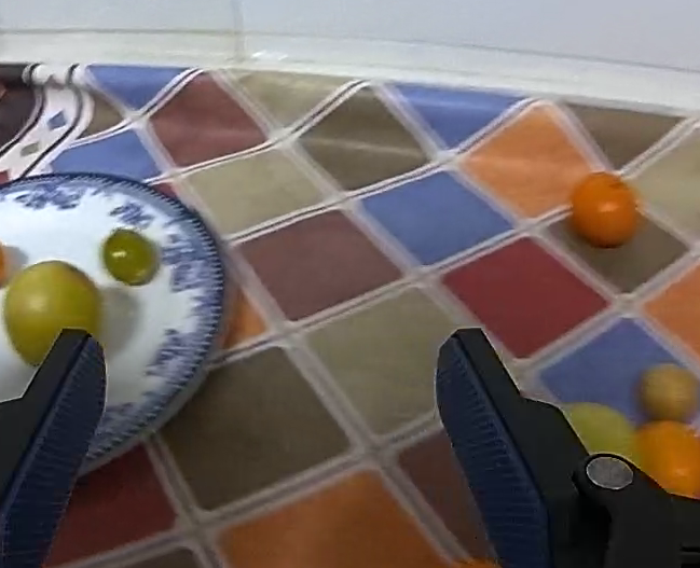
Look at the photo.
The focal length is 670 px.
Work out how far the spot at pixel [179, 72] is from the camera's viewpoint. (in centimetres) roughly 42.0 cm
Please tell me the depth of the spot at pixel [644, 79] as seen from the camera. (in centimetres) roughly 39.5 cm
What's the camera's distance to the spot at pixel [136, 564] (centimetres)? roughly 22.8 cm
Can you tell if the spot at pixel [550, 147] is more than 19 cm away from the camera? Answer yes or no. yes
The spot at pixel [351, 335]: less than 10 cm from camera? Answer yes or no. no
